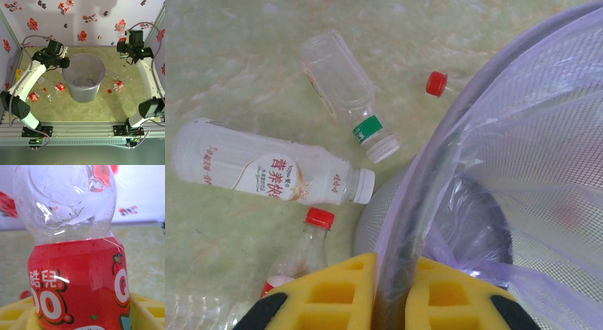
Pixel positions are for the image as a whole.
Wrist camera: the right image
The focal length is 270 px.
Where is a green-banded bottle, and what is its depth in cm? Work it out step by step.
Pixel: (344, 86)
Opposite edges: (312, 38), (389, 155)
Size in pixels = √((389 - 312)² + (155 - 38)²) = 140 px
True size ≈ 16.5 cm
Depth = focal length × true size / size in pixels = 270 × 16.5 / 140 = 31.8 cm
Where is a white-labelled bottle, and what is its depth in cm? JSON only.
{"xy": [267, 168], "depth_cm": 27.3}
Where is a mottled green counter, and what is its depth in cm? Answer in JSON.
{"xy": [220, 68], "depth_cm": 33.5}
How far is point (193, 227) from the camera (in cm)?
30.0
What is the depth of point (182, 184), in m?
0.305
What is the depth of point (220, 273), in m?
0.297
